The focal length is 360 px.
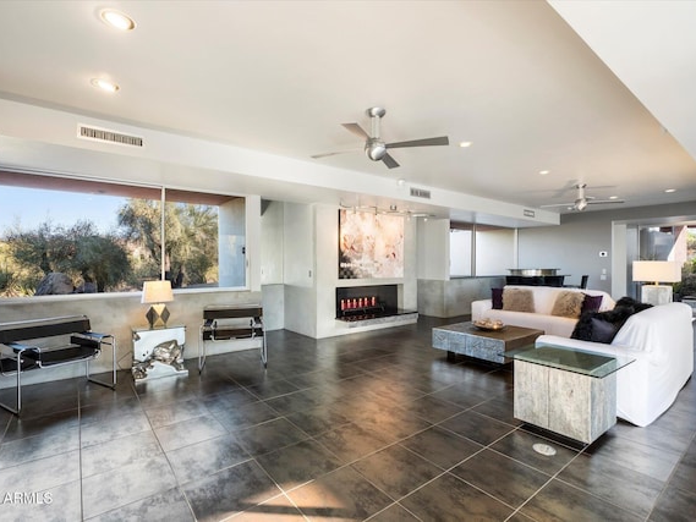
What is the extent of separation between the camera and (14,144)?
3.40 metres

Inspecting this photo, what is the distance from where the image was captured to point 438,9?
197 centimetres

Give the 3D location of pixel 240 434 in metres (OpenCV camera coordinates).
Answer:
(-0.87, 1.41, 2.91)

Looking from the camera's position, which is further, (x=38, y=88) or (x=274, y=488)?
(x=38, y=88)

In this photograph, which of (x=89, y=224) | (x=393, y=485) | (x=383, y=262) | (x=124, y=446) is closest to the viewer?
(x=393, y=485)

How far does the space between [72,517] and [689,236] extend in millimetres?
14986

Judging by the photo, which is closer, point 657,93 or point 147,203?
point 657,93

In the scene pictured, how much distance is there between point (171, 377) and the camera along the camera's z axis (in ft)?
14.6

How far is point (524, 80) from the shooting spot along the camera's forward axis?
271cm

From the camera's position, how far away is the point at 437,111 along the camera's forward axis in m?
3.30

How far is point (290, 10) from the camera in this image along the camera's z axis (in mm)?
2007

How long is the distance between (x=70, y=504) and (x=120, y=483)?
0.25m

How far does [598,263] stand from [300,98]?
9369 mm

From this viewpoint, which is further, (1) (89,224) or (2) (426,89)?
(1) (89,224)

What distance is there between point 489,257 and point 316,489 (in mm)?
9811

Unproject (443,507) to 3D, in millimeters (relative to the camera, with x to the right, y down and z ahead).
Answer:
(547, 1410, 2019)

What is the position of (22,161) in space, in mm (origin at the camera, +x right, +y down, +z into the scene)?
(-3588, -1095, 4017)

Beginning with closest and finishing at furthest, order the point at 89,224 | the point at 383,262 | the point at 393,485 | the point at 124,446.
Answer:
the point at 393,485, the point at 124,446, the point at 89,224, the point at 383,262

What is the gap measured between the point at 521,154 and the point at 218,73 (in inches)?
148

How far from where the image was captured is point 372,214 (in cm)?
731

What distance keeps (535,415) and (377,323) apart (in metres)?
4.29

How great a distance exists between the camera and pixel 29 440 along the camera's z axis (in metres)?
2.88

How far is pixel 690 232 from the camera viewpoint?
10678 mm
